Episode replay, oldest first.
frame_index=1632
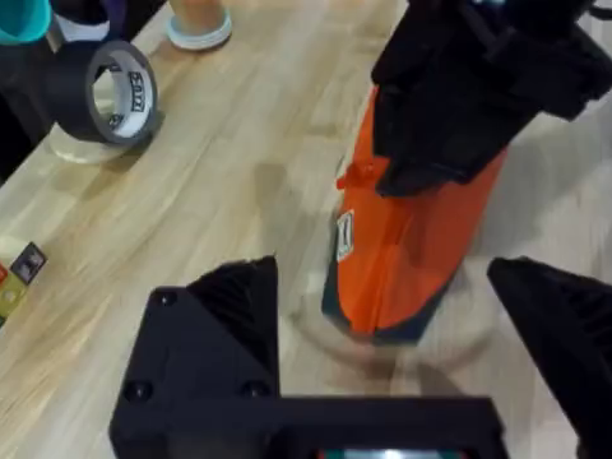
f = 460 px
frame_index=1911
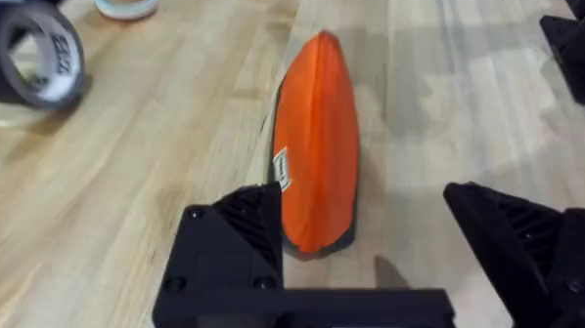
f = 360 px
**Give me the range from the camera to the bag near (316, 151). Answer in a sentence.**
The camera depth at the bag near (316, 151) is 26.1 centimeters.

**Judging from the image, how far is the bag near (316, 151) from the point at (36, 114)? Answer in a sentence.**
The bag near (316, 151) and the point at (36, 114) sit about 29.9 centimeters from each other.

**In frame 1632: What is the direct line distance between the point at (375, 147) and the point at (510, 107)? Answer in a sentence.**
Between the point at (375, 147) and the point at (510, 107), the distance is 9.3 centimeters.

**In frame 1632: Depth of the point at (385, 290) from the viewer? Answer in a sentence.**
The distance from the camera to the point at (385, 290) comes out to 30.5 centimeters.

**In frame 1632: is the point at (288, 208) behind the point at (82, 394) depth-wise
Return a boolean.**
True

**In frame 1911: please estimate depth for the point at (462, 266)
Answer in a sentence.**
The camera depth at the point at (462, 266) is 31.8 centimeters.

